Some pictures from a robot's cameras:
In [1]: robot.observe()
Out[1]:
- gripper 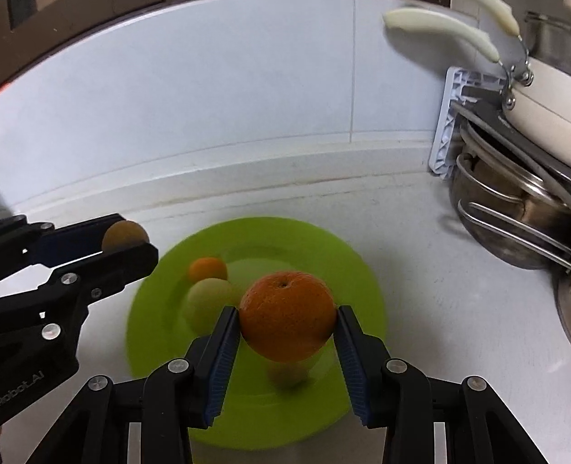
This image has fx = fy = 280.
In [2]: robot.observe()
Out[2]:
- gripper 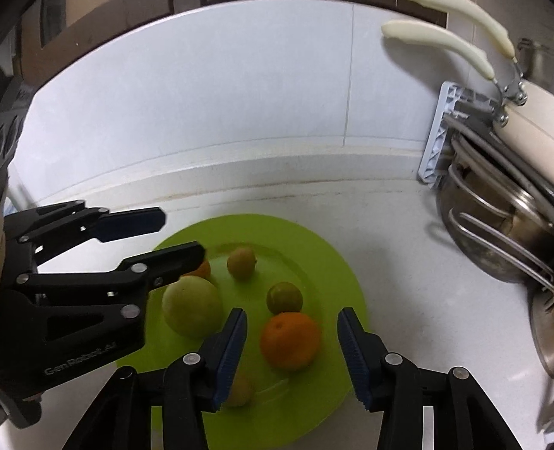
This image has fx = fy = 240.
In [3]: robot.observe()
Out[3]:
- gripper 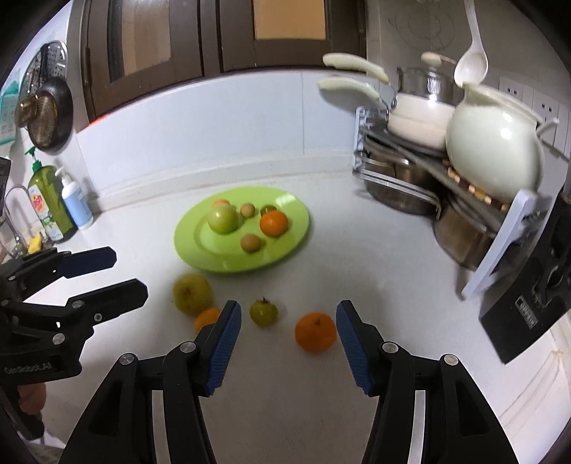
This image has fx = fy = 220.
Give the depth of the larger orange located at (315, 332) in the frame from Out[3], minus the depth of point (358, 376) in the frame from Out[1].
11.2 cm
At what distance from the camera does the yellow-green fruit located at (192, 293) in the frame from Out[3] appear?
Approximately 21.2 cm
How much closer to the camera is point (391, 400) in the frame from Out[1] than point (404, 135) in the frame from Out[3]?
24.2 cm
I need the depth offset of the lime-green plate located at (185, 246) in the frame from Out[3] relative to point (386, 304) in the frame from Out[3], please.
Approximately 6.7 cm
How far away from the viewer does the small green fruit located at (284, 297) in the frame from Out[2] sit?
Approximately 17.3 cm
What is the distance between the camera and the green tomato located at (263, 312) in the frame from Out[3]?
Approximately 21.5 cm
